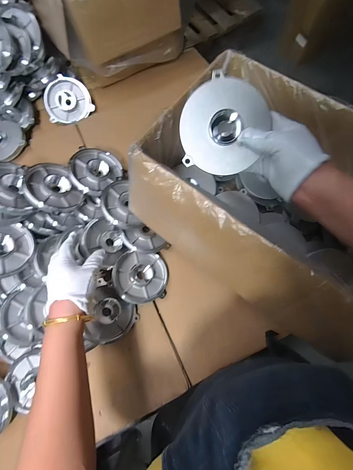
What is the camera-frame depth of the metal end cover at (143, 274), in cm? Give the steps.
Edges: (111, 277), (168, 277)
Real size parallel to the image plane: about 11.8 cm
Size in pixels = 168 - 111 = 57 px
Focal length: about 230 px
Distance from the camera = focal length * real size / size in pixels = 230 * 11.8 / 57 = 47.6 cm
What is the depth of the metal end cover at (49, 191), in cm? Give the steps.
Edges: (22, 193), (83, 193)
Real size parallel to the image plane: about 12.1 cm
Size in pixels = 83 - 22 = 61 px
Distance from the camera = focal length * real size / size in pixels = 230 * 12.1 / 61 = 45.6 cm
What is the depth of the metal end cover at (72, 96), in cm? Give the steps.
Edges: (44, 105), (94, 105)
Real size parallel to the image plane: about 13.4 cm
Size in pixels = 94 - 44 = 50 px
Distance from the camera = focal length * real size / size in pixels = 230 * 13.4 / 50 = 61.6 cm
